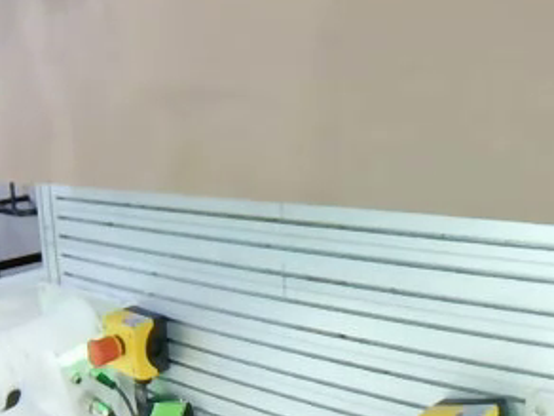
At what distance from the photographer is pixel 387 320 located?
686mm

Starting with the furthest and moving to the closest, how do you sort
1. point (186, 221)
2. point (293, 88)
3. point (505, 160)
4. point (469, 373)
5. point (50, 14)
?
point (186, 221), point (50, 14), point (469, 373), point (293, 88), point (505, 160)

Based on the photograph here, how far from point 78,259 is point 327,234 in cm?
49.0

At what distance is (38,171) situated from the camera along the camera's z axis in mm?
817

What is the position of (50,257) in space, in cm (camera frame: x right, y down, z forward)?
(-37.8, 8.0, 110.4)

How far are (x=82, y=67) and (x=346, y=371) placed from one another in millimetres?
437

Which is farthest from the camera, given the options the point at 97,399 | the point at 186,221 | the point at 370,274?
the point at 97,399

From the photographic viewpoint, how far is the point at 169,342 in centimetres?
93.2

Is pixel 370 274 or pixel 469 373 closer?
pixel 469 373

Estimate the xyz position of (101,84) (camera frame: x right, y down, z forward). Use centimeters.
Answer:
(-18.7, -12.9, 70.6)

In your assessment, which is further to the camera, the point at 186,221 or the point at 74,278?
the point at 74,278

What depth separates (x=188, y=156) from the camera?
635 mm

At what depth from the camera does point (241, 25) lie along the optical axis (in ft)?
1.864

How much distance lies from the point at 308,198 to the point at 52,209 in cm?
65.5

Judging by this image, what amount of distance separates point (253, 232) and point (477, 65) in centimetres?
40.6

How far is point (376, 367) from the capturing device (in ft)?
2.317

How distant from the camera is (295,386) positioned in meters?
0.791

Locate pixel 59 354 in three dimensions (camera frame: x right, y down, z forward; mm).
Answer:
(-315, 206, 945)

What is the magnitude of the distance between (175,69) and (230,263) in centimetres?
27.8

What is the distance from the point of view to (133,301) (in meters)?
0.969

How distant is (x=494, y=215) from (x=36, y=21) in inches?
23.34

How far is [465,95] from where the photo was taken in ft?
1.470
